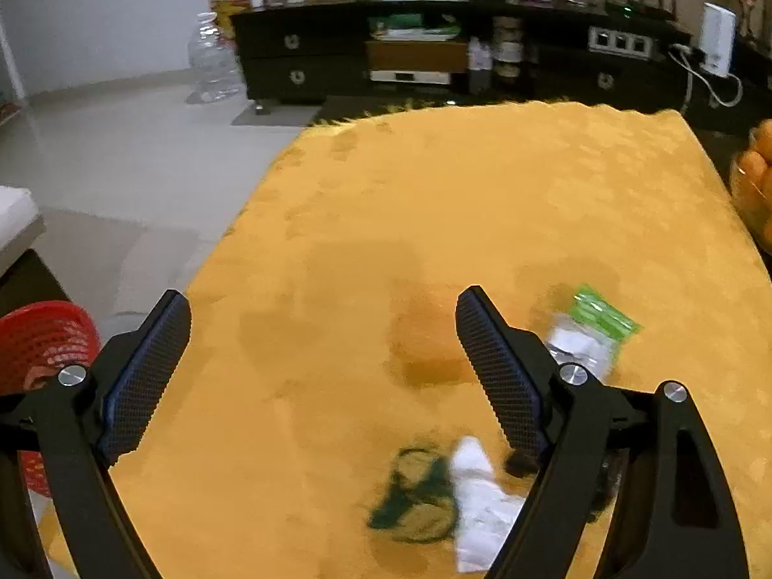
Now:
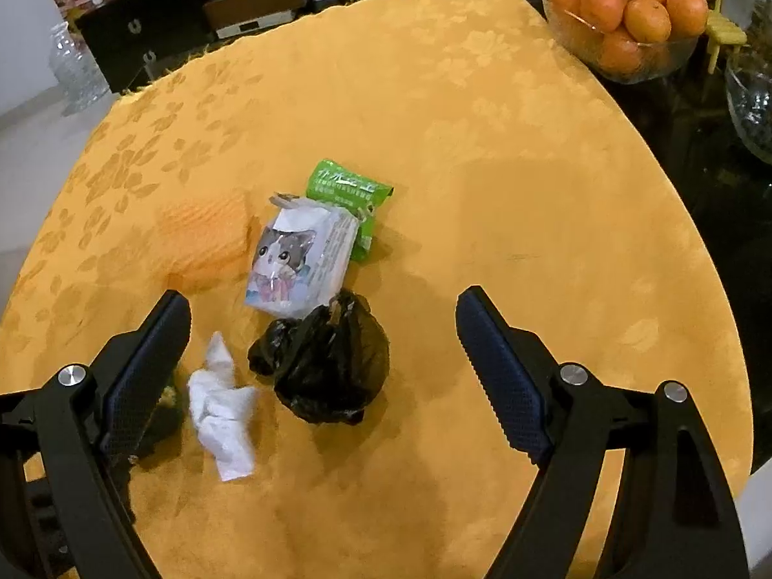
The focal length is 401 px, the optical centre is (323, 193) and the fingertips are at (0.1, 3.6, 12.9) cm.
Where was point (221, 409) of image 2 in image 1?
[495, 517]
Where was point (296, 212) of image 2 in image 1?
[572, 334]
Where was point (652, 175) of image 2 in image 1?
out of view
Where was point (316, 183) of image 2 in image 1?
[579, 306]
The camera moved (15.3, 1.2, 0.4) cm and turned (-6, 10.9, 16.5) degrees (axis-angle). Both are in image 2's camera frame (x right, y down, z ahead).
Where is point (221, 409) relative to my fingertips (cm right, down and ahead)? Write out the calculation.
Match in image 1: (495, 517)
Lens distortion: too large to triangulate
Estimated depth ≈ 17.5 cm
Right of the camera ≈ -5.1 cm
Down from the camera ≈ 10.8 cm
From the fingertips = (right, down, depth) - fingertips = (-5.1, 10.8, 17.5) - (0.1, 3.6, 12.9) = (-5.2, 7.2, 4.6) cm
Would the fingertips close on that exact spot? no
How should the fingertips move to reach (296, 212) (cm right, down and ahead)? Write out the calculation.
Match in image 1: (572, 334)
Lens distortion: too large to triangulate
Estimated depth ≈ 24.4 cm
Right of the camera = (x - centre x) · depth / focal length = (296 - 323) · 24.4 / 401 = -1.6 cm
Down from the camera = (y - centre y) · depth / focal length = (212 - 193) · 24.4 / 401 = 1.2 cm
From the fingertips = (right, down, depth) - fingertips = (-1.6, 1.2, 24.4) - (0.1, 3.6, 12.9) = (-1.7, -2.4, 11.5) cm
Would the fingertips close on that exact spot? no
